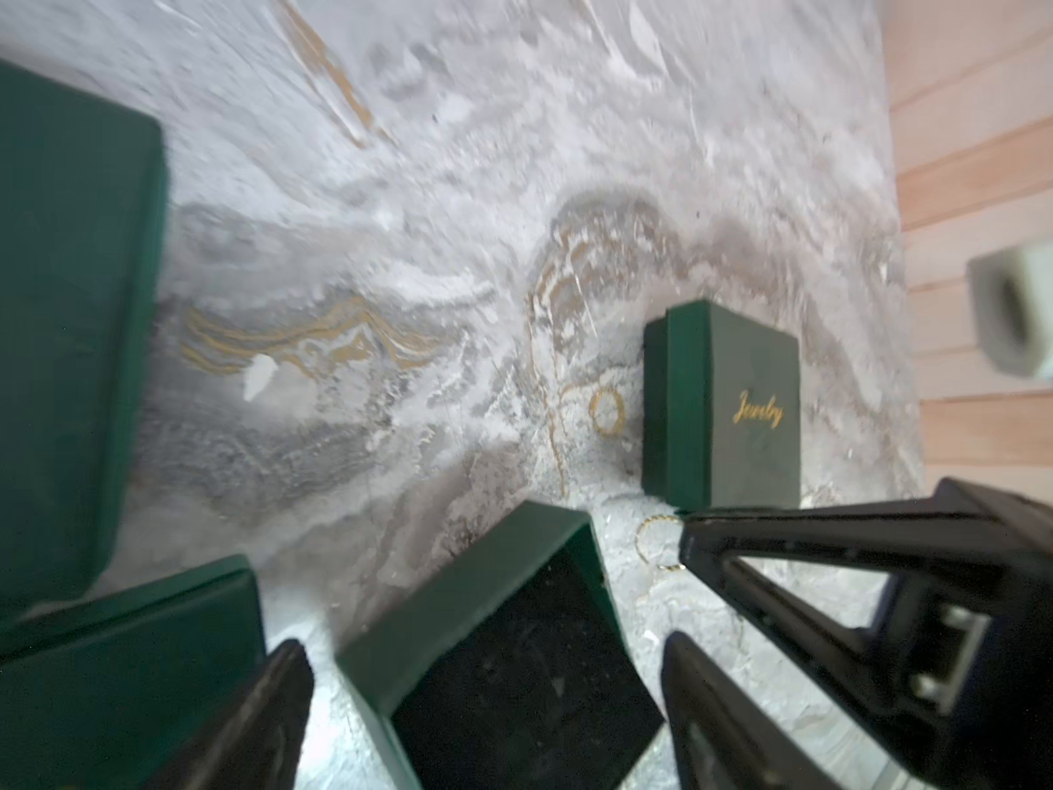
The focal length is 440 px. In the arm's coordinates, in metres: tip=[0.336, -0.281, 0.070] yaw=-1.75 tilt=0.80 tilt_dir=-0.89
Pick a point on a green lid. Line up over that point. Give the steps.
Green lid: at (64, 703)
Spot straight below the gripper: (389, 591)
Error right in the picture ≈ -0.073 m
Error up in the picture ≈ -0.004 m
Picture right, in the arm's axes = (cos(yaw), sin(yaw)) = (cos(-1.75), sin(-1.75)) = (-0.178, -0.984)
Picture up, in the arm's axes = (-sin(yaw), cos(yaw)) = (0.984, -0.178)
Move = error right · picture right + error up · picture up = -0.073 · (-0.178, -0.984) + (-0.004) · (0.984, -0.178) = (0.009, 0.073) m
Goal = tip + move = (0.336, -0.281) + (0.009, 0.073) = (0.345, -0.208) m
Length of the move = √(0.009² + 0.073²) = 0.074 m
Lined up before moving (within 0.02 m)? 0.074 ≥ 0.02, so no
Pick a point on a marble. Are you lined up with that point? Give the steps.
Marble: at (464, 182)
Spot straight below the gripper: (389, 591)
Error right in the picture ≈ 0.025 m
Error up in the picture ≈ 0.134 m
Picture right, in the arm's axes = (cos(yaw), sin(yaw)) = (cos(-1.75), sin(-1.75)) = (-0.178, -0.984)
Picture up, in the arm's axes = (-sin(yaw), cos(yaw)) = (0.984, -0.178)
Move = error right · picture right + error up · picture up = 0.025 · (-0.178, -0.984) + 0.134 · (0.984, -0.178) = (0.127, -0.048) m
Goal = tip + move = (0.336, -0.281) + (0.127, -0.048) = (0.463, -0.329) m
Length of the move = √(0.127² + (-0.048)²) = 0.136 m
Lined up (within 0.02 m)? 0.136 ≥ 0.02, so no
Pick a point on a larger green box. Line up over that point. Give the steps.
Larger green box: at (16, 176)
Spot straight below the gripper: (389, 591)
Error right in the picture ≈ -0.081 m
Error up in the picture ≈ 0.083 m
Picture right, in the arm's axes = (cos(yaw), sin(yaw)) = (cos(-1.75), sin(-1.75)) = (-0.178, -0.984)
Picture up, in the arm's axes = (-sin(yaw), cos(yaw)) = (0.984, -0.178)
Move = error right · picture right + error up · picture up = -0.081 · (-0.178, -0.984) + 0.083 · (0.984, -0.178) = (0.096, 0.065) m
Goal = tip + move = (0.336, -0.281) + (0.096, 0.065) = (0.432, -0.216) m
Length of the move = √(0.096² + 0.065²) = 0.116 m
Lined up before moving (within 0.02 m)? 0.116 ≥ 0.02, so no
